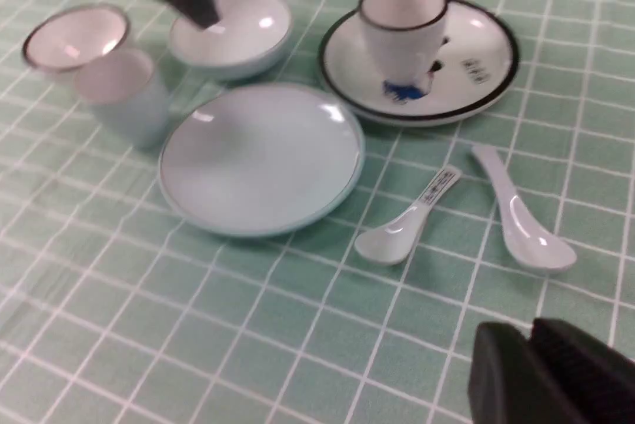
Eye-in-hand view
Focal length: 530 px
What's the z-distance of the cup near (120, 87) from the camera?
476 mm
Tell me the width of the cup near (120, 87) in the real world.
65 mm
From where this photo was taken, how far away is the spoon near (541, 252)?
398 mm
